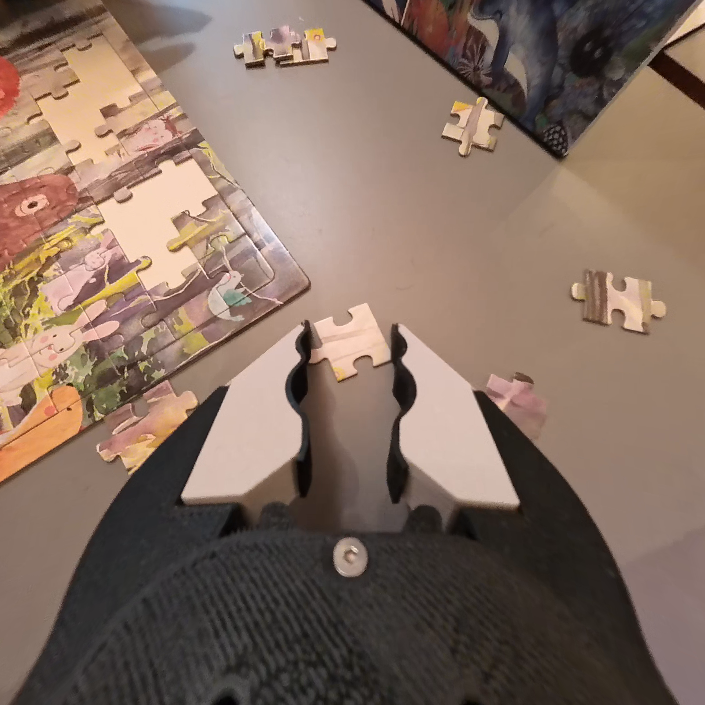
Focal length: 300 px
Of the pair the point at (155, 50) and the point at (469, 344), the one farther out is the point at (155, 50).
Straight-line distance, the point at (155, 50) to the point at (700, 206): 37.0 cm.
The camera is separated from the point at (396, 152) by 18.7 cm.
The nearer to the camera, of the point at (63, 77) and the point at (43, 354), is the point at (43, 354).
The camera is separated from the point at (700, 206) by 17.7 cm.
